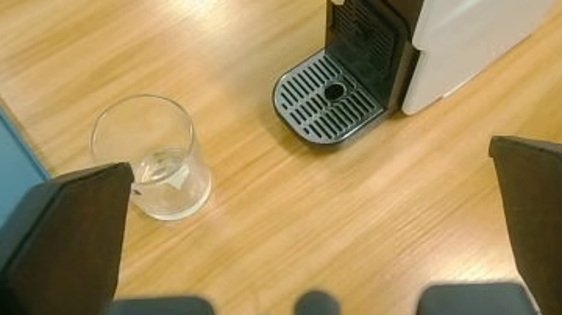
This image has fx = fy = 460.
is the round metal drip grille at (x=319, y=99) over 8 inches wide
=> Nope.
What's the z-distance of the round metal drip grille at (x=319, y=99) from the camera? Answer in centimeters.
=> About 40 centimeters.
